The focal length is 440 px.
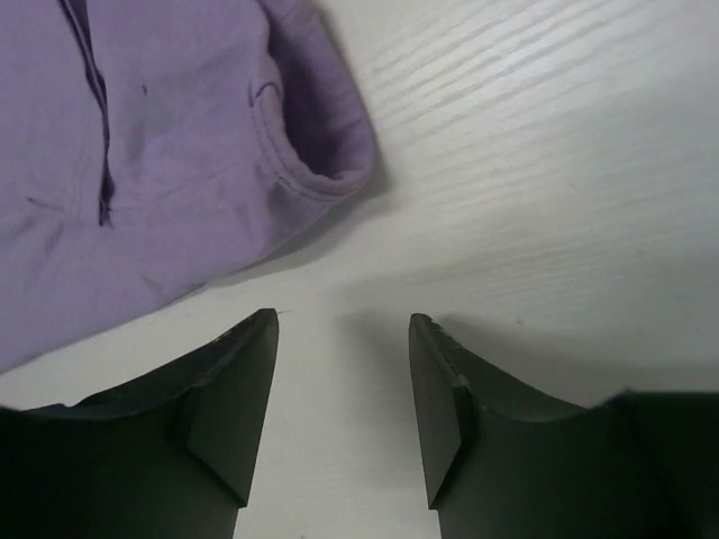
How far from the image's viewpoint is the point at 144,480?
64 millimetres

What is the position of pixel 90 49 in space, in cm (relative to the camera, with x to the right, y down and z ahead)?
(-13.2, -11.1, 21.3)

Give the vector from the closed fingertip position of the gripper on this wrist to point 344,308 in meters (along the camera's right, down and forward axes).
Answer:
(0.000, -0.004, 0.025)

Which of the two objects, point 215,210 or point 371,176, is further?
point 215,210

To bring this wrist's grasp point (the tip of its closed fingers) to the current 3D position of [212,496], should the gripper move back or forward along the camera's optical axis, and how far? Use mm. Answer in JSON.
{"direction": "back", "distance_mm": 56}

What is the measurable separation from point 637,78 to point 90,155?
0.245 m

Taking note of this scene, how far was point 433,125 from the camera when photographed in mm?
142

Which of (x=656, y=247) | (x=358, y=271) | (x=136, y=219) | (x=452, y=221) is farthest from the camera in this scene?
(x=136, y=219)

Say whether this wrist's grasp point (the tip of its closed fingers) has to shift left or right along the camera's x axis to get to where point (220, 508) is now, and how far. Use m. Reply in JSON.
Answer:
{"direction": "left", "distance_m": 0.025}

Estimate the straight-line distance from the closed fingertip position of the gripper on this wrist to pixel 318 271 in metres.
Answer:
0.035

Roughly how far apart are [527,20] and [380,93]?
4.9 centimetres

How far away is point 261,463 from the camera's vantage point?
0.219m

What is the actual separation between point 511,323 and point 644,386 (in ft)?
0.135

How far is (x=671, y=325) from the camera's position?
122 millimetres

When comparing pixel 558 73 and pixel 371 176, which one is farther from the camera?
pixel 371 176

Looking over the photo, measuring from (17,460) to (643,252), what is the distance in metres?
0.140

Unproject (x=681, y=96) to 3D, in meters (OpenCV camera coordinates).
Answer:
(0.081, -0.046, 0.110)

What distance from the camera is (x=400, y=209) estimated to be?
154mm

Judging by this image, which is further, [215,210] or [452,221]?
[215,210]

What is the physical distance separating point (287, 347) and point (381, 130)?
0.100 metres

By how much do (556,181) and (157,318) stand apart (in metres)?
0.204

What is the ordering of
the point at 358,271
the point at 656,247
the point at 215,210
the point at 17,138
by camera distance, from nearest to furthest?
the point at 656,247 → the point at 358,271 → the point at 215,210 → the point at 17,138

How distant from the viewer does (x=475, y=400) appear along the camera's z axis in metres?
0.078

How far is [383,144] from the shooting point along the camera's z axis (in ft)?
0.497

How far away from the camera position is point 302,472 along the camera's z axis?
0.206 meters

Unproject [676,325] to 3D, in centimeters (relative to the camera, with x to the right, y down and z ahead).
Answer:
(8.8, 1.4, 12.1)

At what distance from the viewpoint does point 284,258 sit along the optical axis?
18.3 cm
